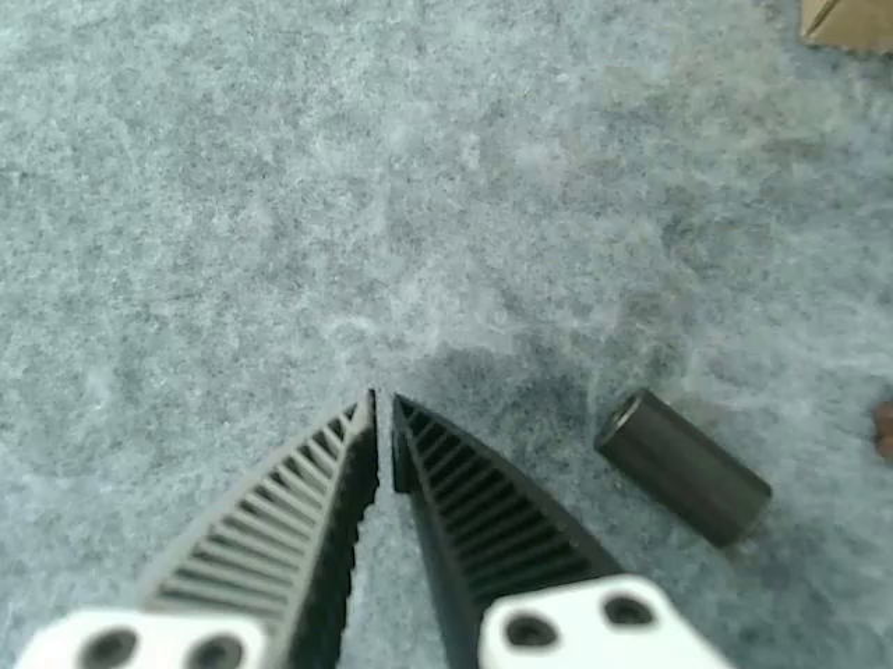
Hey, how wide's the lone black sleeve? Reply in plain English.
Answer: Approximately 16 millimeters.
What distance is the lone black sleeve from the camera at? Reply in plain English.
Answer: 125 millimeters from the camera.
